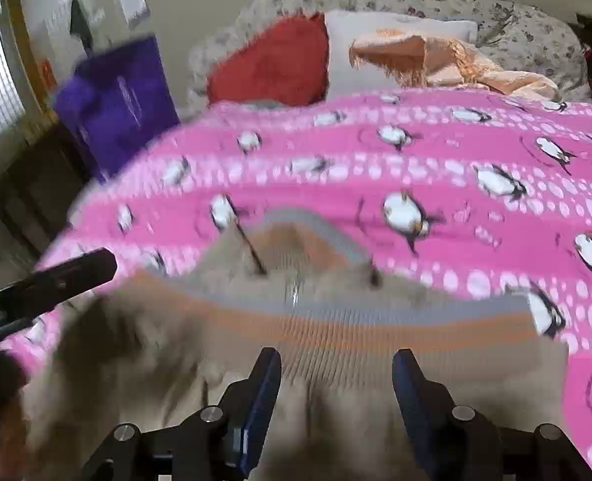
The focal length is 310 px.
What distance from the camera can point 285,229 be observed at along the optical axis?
0.836 feet

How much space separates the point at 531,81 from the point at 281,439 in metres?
0.702

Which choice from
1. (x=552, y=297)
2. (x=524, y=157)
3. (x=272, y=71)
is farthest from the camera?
(x=272, y=71)

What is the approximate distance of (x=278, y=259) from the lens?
24.4cm

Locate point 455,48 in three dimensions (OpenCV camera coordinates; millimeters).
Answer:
(317, -423, 494)

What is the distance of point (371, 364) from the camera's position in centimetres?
15.8

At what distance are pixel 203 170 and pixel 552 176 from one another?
0.394 metres

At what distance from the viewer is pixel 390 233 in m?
0.244

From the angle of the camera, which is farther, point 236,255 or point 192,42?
point 192,42

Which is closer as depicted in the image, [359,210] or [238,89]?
[359,210]

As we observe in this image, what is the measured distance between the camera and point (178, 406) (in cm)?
17.1

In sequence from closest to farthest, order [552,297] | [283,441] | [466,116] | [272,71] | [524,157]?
[283,441] → [552,297] → [524,157] → [466,116] → [272,71]

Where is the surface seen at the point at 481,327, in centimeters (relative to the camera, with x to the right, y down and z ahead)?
(10.9, 5.0, 15.2)

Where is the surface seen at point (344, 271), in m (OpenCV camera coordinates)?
(0.032, 0.021, 0.203)

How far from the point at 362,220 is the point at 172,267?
208 mm

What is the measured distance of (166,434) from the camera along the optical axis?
0.070m

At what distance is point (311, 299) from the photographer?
0.199 metres

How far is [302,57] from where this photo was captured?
2.407ft

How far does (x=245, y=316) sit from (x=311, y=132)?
0.876ft

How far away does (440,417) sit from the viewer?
6.6 centimetres

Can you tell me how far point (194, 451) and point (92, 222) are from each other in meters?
0.505

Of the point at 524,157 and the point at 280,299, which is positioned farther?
the point at 524,157

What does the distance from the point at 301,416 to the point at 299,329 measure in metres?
0.057
